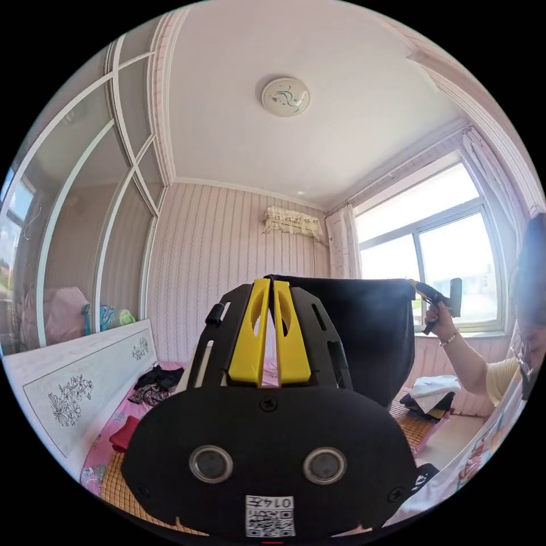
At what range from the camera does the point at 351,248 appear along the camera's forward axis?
215.3 cm

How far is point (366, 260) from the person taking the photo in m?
2.20

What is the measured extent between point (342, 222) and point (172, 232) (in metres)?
2.35

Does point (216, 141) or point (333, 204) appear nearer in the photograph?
point (216, 141)

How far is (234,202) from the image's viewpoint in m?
1.92

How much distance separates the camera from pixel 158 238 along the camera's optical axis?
1.48m

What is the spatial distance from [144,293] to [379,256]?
2964 mm

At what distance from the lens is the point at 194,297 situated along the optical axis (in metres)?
1.61

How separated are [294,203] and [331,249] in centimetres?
93.9

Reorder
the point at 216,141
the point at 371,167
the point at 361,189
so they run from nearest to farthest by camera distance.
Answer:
the point at 216,141, the point at 371,167, the point at 361,189

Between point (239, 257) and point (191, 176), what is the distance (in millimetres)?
1264

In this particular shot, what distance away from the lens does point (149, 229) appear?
4.662 feet

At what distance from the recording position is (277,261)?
2.08m

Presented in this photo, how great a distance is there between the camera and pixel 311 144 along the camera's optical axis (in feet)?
4.27

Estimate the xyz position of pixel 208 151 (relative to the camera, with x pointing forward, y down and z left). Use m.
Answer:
(1.310, -1.382, 0.722)

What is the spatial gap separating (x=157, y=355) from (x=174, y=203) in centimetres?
177.5

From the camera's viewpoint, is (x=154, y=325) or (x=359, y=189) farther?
(x=359, y=189)

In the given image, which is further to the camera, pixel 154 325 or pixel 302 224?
pixel 302 224

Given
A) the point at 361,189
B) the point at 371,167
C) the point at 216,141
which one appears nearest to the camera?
the point at 216,141

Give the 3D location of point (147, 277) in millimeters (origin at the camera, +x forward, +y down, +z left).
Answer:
(1368, -19, 1343)

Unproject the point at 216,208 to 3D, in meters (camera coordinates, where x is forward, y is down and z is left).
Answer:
(1.815, -0.883, 0.737)

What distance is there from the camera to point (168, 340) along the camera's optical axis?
142.3 centimetres

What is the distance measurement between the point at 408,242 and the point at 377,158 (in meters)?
1.12
